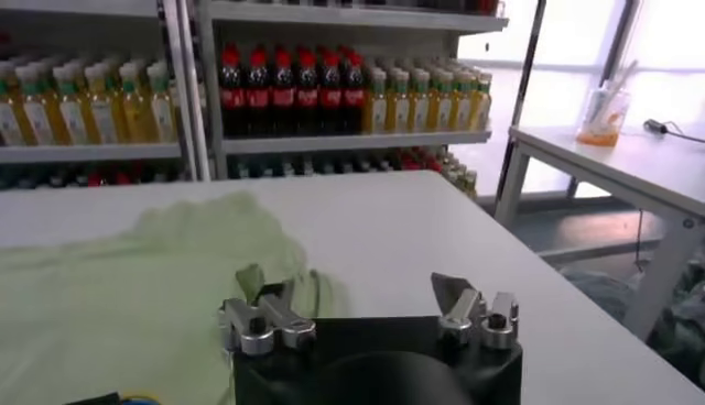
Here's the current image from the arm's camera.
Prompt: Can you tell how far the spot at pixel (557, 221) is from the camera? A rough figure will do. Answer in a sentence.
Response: The camera is 2248 mm from the spot at pixel (557, 221).

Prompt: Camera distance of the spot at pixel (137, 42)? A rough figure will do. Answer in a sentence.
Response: The spot at pixel (137, 42) sits about 1045 mm away.

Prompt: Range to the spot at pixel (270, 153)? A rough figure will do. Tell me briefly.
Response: Roughly 1070 mm.

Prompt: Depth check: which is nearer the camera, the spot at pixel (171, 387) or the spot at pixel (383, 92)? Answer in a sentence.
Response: That's the spot at pixel (171, 387).

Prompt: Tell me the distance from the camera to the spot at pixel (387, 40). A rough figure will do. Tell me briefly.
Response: 1209 mm.

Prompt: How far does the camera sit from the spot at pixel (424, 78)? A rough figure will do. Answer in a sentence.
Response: Its depth is about 1080 mm.

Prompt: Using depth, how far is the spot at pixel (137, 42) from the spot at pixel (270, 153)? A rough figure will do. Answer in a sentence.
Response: I'd say 504 mm.

